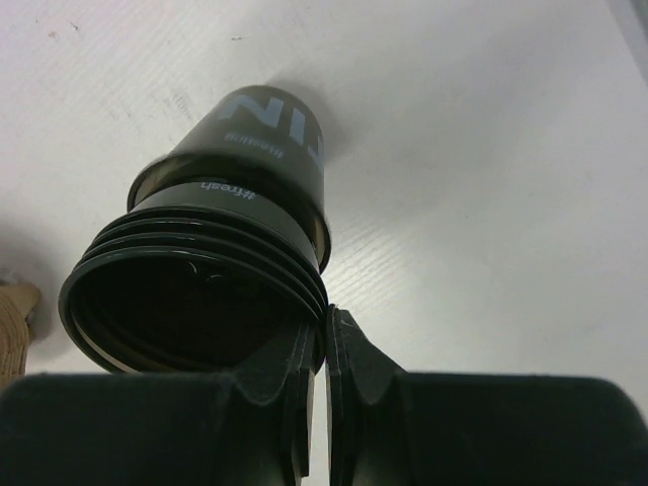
Along the optical axis, the spot at pixel (69, 237) lies beyond the spot at pixel (450, 122) by 2.1in.
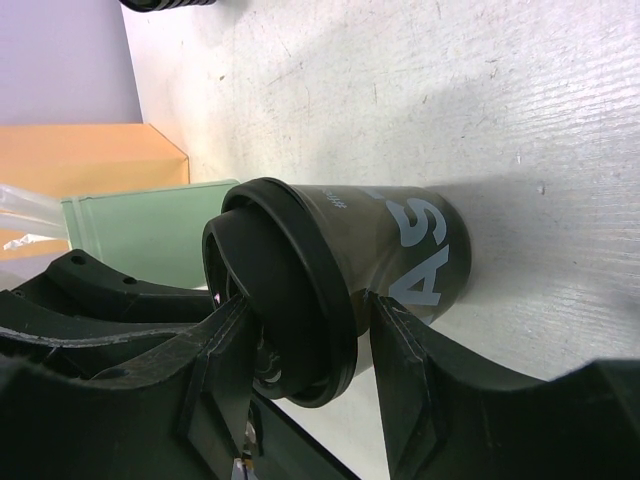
Along the optical axis, the spot at pixel (64, 233) lies beyond the spot at pixel (469, 226) by 5.6in.
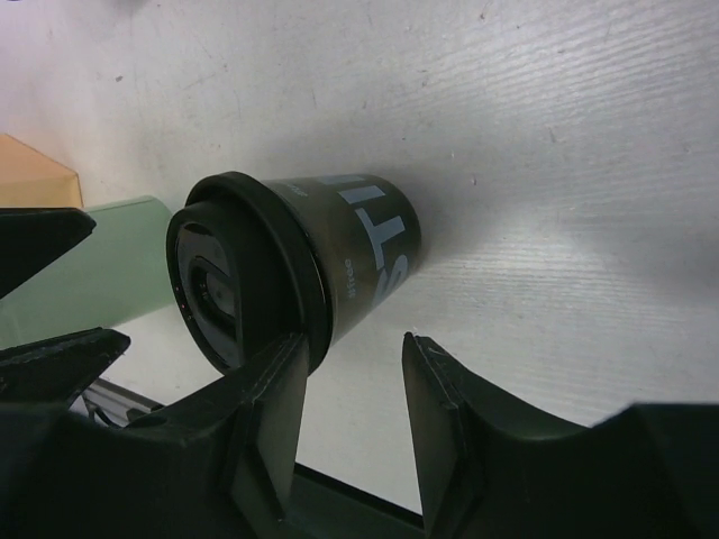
Along the optical axis, the spot at pixel (576, 106) lies beyond the spot at pixel (247, 390) by 3.2in.
